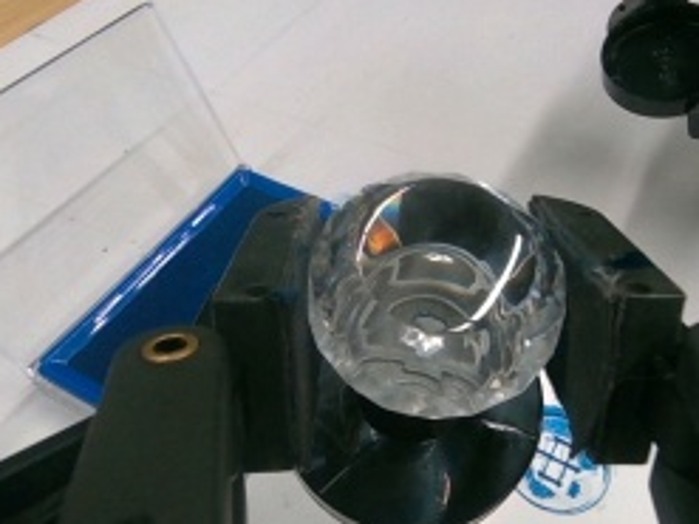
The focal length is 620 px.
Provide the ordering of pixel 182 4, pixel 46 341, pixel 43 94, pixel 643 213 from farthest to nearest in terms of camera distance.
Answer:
1. pixel 182 4
2. pixel 643 213
3. pixel 46 341
4. pixel 43 94

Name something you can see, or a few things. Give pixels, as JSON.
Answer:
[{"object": "clear round knob", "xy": [437, 301]}]

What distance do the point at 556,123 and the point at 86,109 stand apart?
0.248 metres

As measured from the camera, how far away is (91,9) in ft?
1.474

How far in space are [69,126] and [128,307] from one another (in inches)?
2.98

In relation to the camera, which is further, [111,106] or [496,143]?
[496,143]

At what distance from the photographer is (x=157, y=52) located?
27.5cm

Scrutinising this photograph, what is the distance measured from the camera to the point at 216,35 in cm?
42.7

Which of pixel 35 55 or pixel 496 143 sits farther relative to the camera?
pixel 35 55

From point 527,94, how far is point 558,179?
77 mm

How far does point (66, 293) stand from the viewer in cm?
28.4

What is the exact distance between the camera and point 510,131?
352mm

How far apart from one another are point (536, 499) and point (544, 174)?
179 millimetres

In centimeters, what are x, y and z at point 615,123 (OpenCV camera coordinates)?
(15.7, -8.2, 35.5)

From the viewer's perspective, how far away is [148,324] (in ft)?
0.829

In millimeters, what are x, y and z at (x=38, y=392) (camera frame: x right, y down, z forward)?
(-124, 52, 252)

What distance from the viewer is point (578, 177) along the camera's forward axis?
32.6 centimetres

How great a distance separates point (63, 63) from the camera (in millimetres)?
244
